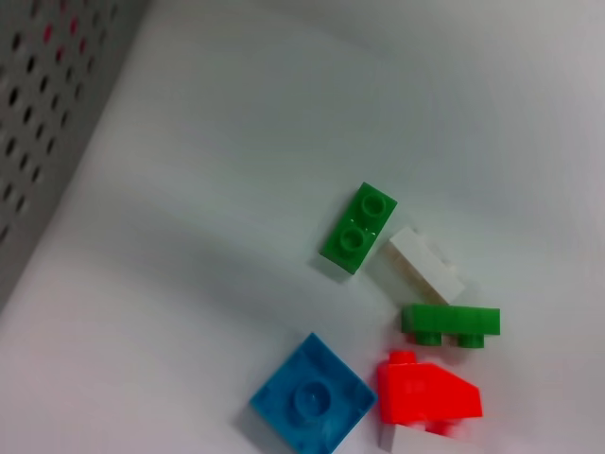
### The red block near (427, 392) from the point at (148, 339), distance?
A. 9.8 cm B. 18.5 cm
A

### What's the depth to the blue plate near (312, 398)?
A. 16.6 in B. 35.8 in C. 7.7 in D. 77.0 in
C

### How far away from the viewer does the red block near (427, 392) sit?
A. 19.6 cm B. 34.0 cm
A

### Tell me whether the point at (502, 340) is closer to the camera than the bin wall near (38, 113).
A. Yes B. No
B

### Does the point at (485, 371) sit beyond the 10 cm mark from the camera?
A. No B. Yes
B

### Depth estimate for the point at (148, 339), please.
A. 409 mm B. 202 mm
B

